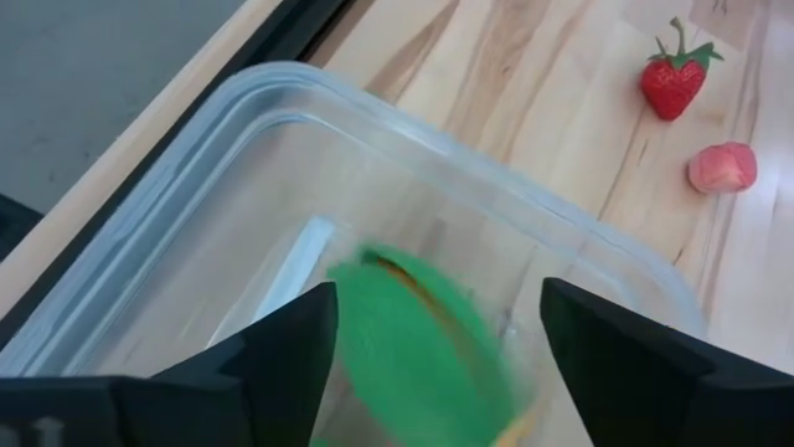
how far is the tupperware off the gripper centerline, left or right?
Left: 2.2 inches

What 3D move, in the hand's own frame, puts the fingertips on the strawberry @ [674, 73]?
Right: 5.6 inches / up: 2.4 inches / forward: 5.6 inches

